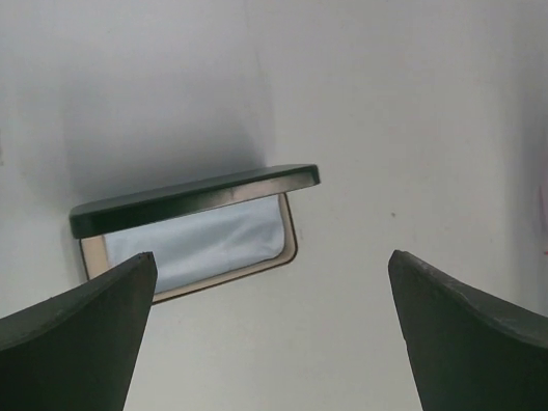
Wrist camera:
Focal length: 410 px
Question: Which of the spot at pixel (520, 27) and the spot at pixel (405, 249) is at the front, depth-wise?
Answer: the spot at pixel (405, 249)

Question: In this picture, how far from the camera is the spot at pixel (36, 356)? A rough figure will do.
Answer: around 8 centimetres

Question: If I'm looking through this camera, how far away is the spot at pixel (185, 298)? A rough figure will do.
Answer: around 32 centimetres

Question: Is the spot at pixel (244, 252) further back in the scene than the spot at pixel (501, 261)?
Answer: no

Question: Depth estimate for the spot at pixel (344, 5), please. A rough figure will do.
Answer: around 39 centimetres

Question: Could you tell me how far apart the spot at pixel (344, 5) and the spot at pixel (36, 356) really are? A rough figure will do.
Answer: around 40 centimetres

Question: What's the distance between the spot at pixel (244, 252) and the spot at pixel (501, 261)? A rough figure will do.
Answer: around 32 centimetres

